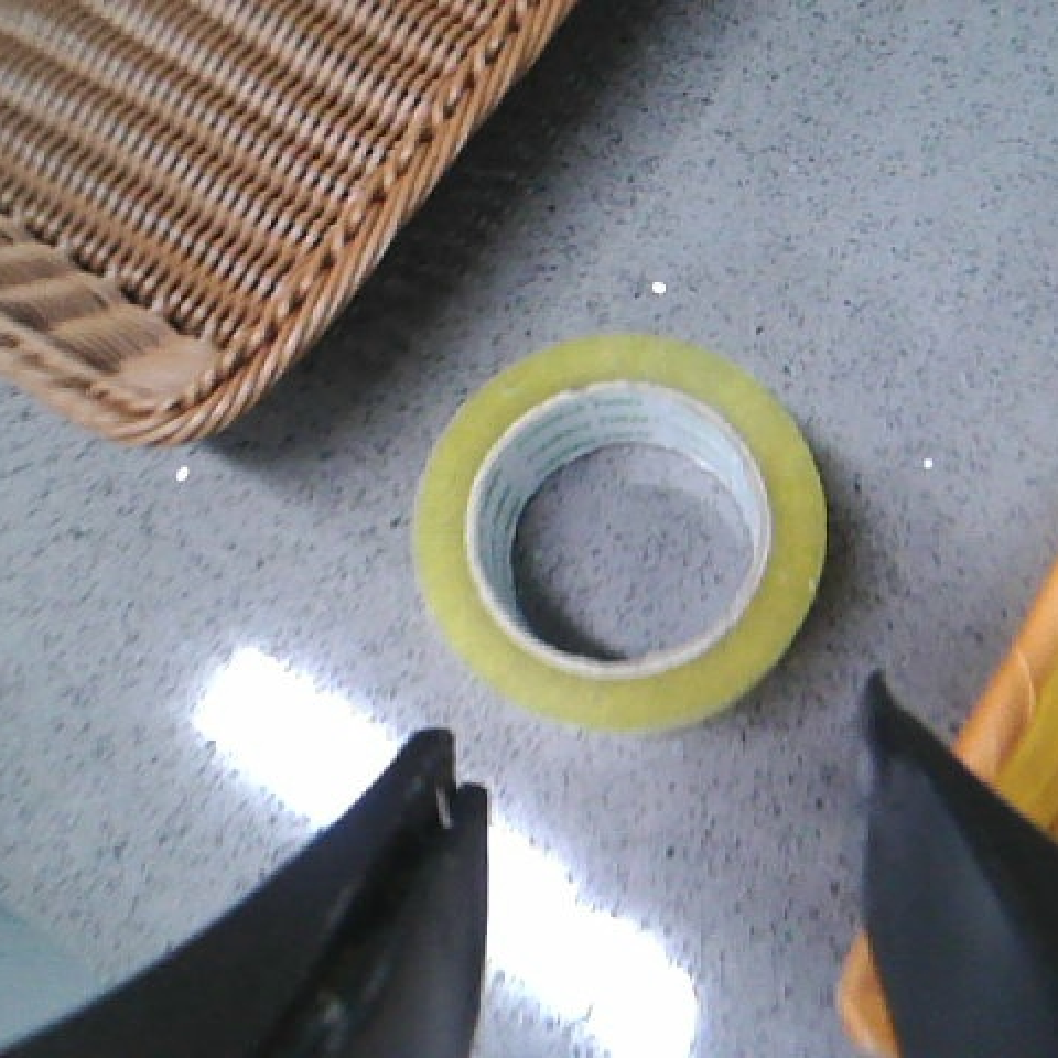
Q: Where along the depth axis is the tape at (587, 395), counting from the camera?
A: About 30.2 cm.
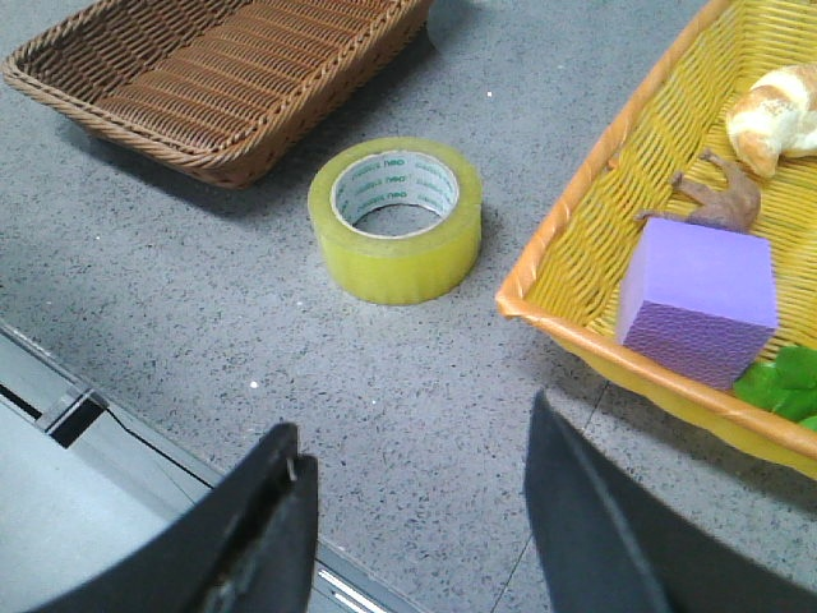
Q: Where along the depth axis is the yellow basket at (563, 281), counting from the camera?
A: About 34.4 cm.
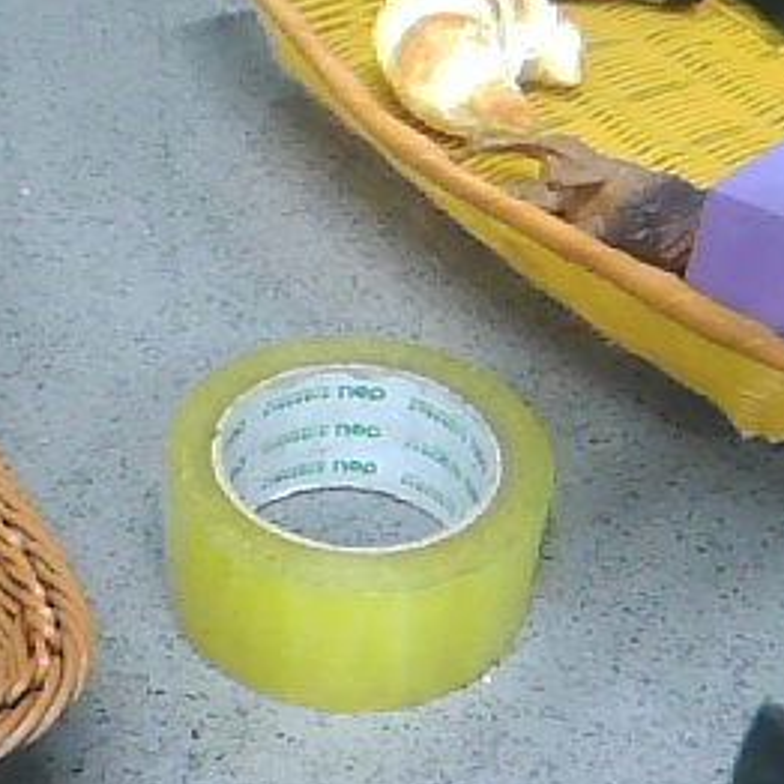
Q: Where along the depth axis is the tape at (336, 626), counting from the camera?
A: About 38.3 cm.
